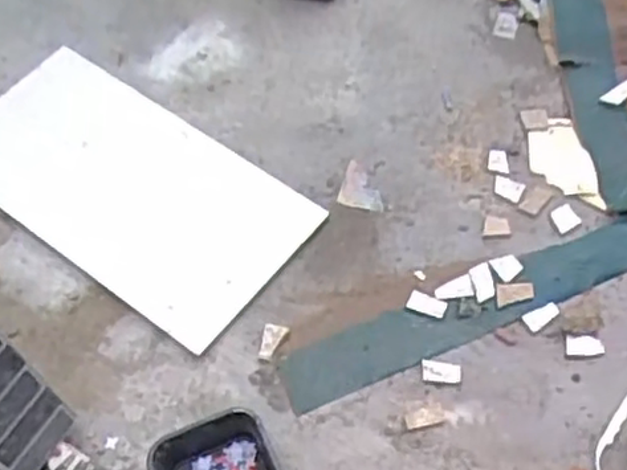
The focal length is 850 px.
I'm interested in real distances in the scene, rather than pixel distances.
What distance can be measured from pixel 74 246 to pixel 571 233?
29.95 inches

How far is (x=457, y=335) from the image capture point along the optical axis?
123.6 cm

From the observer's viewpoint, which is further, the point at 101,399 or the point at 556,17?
the point at 556,17

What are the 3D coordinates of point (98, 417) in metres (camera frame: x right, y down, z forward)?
(-0.302, 0.258, 1.195)

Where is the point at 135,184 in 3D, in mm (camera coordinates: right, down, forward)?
(-280, -79, 1356)

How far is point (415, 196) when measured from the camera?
1336 mm

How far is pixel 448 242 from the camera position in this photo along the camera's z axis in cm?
130.0

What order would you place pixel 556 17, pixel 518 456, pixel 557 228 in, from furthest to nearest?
pixel 556 17 > pixel 557 228 > pixel 518 456

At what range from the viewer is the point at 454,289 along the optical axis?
126.0 centimetres

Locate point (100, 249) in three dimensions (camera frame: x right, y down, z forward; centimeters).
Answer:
(-32.4, 2.3, 130.1)

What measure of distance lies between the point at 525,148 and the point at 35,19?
86.3 cm

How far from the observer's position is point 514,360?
1214 mm

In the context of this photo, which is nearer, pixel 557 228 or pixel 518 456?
pixel 518 456

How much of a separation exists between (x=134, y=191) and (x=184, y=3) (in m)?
0.352

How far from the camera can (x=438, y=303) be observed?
1251mm

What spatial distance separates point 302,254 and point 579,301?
0.422 m

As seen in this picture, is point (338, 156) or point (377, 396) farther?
point (338, 156)

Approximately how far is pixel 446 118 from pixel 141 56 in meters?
0.515

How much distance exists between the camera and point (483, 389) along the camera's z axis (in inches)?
47.26

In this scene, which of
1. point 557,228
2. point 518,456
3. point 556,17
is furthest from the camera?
point 556,17

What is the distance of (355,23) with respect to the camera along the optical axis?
144.2 centimetres

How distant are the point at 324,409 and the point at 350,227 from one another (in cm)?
29.3

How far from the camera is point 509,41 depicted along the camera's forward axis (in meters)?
1.424
